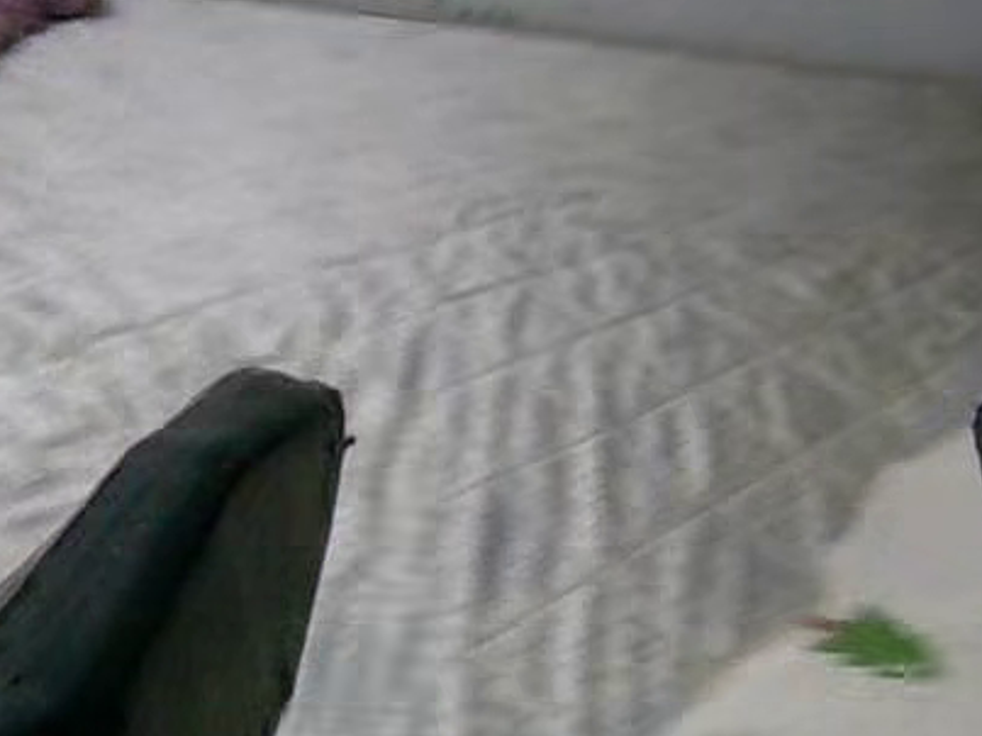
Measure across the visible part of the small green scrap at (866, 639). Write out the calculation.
Physical size ≈ 4.8 cm
Opposite edges: (814, 623), (938, 661)
Apparent size = √((938 − 814)² + (661 − 623)²) = 130 px
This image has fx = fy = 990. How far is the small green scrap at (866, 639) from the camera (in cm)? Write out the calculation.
Depth = focal length × physical size / apparent size = 990 × 4.8 / 130 = 36.6 cm
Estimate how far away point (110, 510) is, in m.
0.068
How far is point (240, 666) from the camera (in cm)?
7.6
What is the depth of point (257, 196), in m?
0.886
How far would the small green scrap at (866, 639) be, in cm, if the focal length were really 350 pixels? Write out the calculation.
Depth = focal length × physical size / apparent size = 350 × 4.8 / 130 = 12.9 cm
